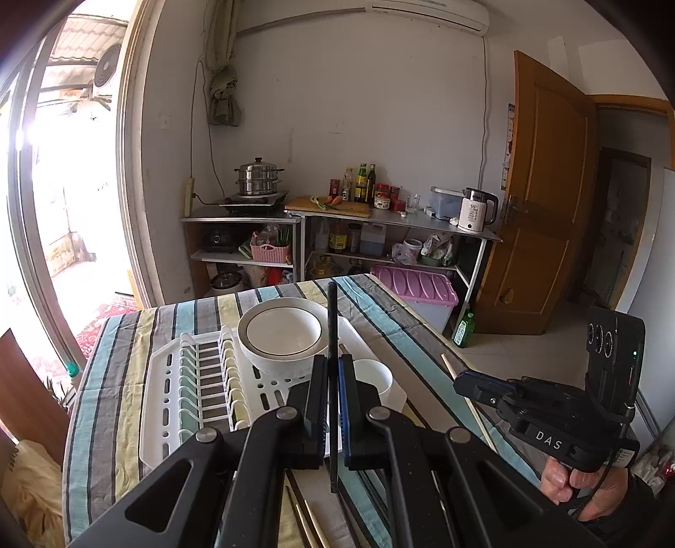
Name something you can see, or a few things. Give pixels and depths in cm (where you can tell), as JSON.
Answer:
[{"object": "striped tablecloth", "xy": [117, 363], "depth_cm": 36.2}, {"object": "thin black chopstick", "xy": [333, 320]}, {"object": "white dish rack", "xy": [168, 387], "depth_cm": 33.9}]

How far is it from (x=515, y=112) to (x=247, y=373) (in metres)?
1.728

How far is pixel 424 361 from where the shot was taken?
45.4cm

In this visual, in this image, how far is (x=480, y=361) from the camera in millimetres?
1414

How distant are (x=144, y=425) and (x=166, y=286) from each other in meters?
1.254

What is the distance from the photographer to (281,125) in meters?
1.422

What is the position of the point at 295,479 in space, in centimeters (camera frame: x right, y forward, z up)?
(-4.8, 25.5, -22.6)

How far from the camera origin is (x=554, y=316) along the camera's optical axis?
185.6 cm

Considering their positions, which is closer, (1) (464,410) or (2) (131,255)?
(1) (464,410)

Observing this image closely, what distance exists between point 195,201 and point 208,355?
4.410ft

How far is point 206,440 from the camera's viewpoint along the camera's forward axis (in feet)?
0.207

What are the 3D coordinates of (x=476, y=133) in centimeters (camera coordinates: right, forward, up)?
(95.4, 129.2, 107.9)

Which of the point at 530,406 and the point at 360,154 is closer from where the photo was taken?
the point at 530,406

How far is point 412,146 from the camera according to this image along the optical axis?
141.0 cm

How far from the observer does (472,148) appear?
135.3 centimetres

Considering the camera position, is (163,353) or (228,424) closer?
(228,424)

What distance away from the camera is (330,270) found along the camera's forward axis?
1738 millimetres

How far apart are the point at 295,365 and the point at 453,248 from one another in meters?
1.565
